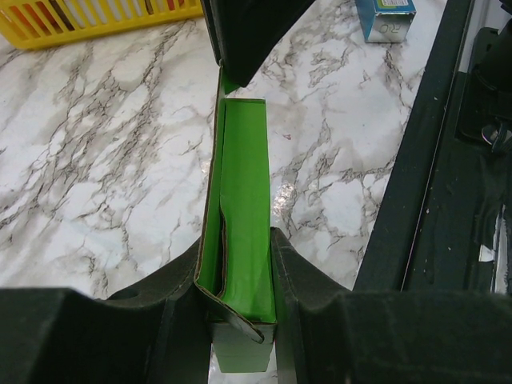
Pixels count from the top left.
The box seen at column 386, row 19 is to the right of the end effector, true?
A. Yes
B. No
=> A
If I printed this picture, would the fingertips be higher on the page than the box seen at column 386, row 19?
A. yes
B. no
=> B
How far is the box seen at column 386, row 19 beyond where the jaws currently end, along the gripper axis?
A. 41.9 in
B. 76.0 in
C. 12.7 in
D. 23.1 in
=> C
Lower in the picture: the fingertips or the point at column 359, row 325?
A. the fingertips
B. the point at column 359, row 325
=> B
